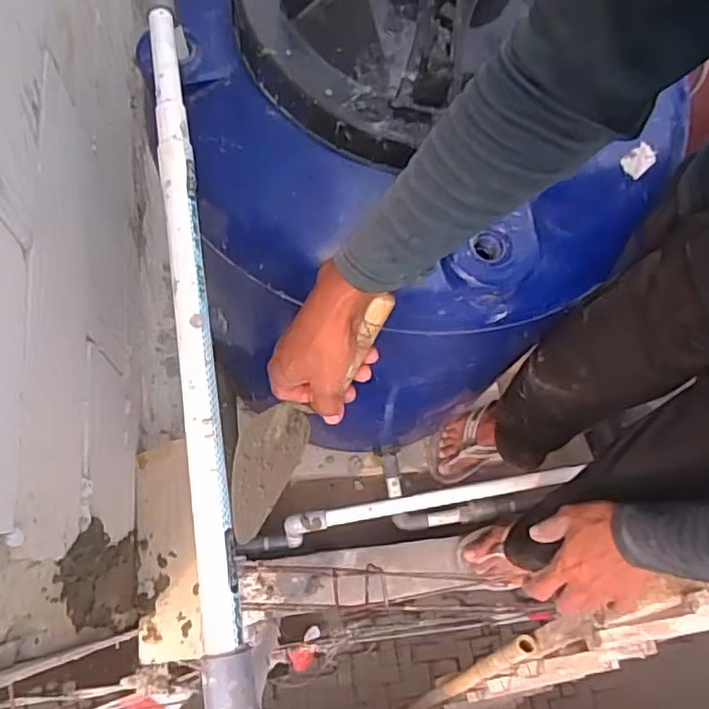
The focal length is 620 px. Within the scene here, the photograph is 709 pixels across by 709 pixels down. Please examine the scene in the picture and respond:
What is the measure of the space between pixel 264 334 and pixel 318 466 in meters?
0.308

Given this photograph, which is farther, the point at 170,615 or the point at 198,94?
the point at 170,615

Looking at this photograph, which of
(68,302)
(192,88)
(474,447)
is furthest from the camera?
(474,447)

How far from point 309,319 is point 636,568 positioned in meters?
0.398

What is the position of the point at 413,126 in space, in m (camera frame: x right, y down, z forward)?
(0.052, -0.211, 0.578)

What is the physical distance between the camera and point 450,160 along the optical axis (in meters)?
0.436

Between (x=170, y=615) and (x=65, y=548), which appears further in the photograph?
(x=170, y=615)

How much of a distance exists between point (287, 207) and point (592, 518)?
1.417 ft

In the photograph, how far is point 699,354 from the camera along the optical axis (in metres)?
0.640

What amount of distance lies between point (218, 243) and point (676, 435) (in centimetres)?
50.4

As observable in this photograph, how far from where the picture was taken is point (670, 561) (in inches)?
22.63

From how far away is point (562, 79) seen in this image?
0.364 meters

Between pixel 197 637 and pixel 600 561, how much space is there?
0.561 metres

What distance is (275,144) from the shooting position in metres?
0.623

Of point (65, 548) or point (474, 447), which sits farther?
point (474, 447)

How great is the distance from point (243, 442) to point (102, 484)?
44.8cm

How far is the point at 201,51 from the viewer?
652 millimetres

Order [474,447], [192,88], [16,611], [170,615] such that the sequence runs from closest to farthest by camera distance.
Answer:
[16,611], [192,88], [170,615], [474,447]

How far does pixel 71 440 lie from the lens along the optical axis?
77.9cm

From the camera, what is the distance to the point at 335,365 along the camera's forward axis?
20.15 inches

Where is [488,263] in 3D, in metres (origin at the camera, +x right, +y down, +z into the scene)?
(0.128, -0.088, 0.614)

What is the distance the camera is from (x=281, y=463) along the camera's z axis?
65.3cm

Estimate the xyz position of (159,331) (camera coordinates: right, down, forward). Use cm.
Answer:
(-38.7, -4.6, 119.5)
